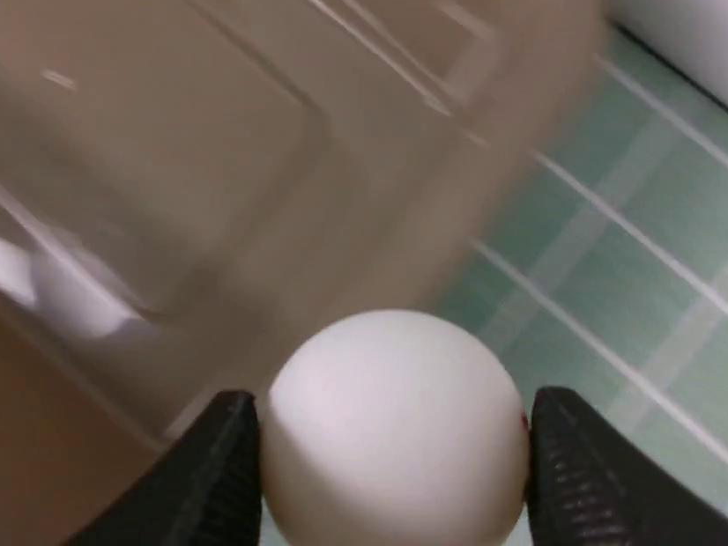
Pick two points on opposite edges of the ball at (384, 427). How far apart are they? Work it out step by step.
Physical size ≈ 3.6 cm
Endpoints: (262, 427), (526, 427)
Size in pixels = 526 - 262 = 264 px
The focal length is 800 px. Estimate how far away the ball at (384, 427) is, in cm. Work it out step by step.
Distance = focal length * physical size / size in pixels = 800 * 3.6 / 264 = 10.9 cm
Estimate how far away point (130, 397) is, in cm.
27.8
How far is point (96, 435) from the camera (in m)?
0.26
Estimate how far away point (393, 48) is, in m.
0.28
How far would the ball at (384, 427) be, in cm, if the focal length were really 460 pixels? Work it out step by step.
Distance = focal length * physical size / size in pixels = 460 * 3.6 / 264 = 6.3 cm
